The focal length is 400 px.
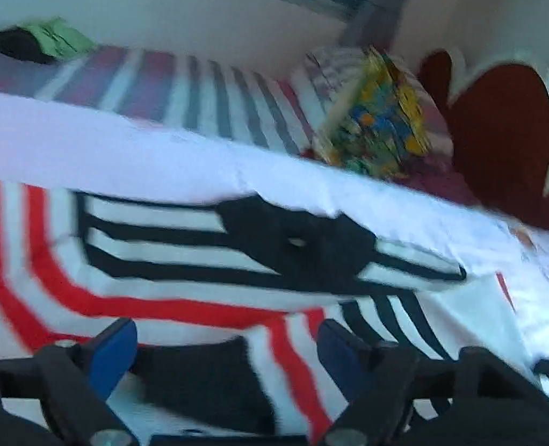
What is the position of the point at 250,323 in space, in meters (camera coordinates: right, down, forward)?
(-0.015, 0.065, 0.256)

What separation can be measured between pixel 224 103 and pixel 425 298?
3.656 feet

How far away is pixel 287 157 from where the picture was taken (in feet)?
1.627

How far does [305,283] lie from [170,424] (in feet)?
0.525

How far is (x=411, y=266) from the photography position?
0.384 metres

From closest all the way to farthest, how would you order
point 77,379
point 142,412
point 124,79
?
1. point 77,379
2. point 142,412
3. point 124,79

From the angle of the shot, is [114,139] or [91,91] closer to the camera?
[114,139]

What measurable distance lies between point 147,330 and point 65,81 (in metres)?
1.139

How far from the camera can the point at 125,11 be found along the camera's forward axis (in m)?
1.454

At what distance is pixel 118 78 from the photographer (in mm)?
1204

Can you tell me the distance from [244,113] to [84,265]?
111.3cm

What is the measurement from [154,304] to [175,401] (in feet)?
0.227

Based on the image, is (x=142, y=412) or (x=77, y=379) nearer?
(x=77, y=379)

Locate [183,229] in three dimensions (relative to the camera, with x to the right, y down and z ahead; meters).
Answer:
(-0.072, 0.005, 0.310)

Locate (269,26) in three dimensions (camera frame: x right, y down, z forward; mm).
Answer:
(-3, -881, 1641)

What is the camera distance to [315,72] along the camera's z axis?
1536 mm

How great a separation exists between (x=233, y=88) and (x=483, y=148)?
0.990 metres

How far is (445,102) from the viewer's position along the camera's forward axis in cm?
161.6

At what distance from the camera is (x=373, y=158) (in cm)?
124.2

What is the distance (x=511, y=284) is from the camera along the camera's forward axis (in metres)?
0.452

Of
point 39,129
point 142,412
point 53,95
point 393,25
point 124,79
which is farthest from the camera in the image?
point 393,25

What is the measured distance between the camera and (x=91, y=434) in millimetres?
56

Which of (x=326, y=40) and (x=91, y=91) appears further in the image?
(x=326, y=40)
